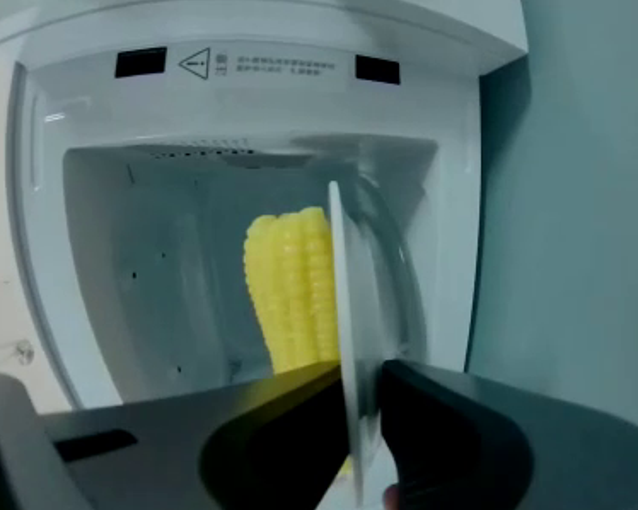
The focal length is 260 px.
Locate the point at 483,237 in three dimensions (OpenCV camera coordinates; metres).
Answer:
(0.111, -0.011, 0.153)

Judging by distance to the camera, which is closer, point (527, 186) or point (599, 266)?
point (599, 266)

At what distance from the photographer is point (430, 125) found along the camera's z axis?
109mm

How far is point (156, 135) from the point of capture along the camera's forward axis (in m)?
0.09

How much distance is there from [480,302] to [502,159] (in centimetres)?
10.3

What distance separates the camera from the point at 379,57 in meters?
0.09

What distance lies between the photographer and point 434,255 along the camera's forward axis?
0.472 ft

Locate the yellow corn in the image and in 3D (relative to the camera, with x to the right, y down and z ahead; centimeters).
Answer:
(289,283), at (-1.2, 1.2, 10.6)

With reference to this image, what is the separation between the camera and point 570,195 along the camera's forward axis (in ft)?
0.28

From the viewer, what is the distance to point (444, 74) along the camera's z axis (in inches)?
3.89

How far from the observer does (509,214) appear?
0.420 ft

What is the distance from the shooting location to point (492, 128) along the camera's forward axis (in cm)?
12.8

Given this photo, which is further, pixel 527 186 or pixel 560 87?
pixel 527 186

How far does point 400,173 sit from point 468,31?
0.09 m

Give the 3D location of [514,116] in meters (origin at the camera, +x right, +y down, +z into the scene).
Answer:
(0.110, -0.080, 0.109)

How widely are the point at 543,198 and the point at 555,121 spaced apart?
0.136 feet

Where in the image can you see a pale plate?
[352, 302]

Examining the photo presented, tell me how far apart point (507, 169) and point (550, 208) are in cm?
3.8

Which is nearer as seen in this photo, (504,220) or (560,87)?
(560,87)
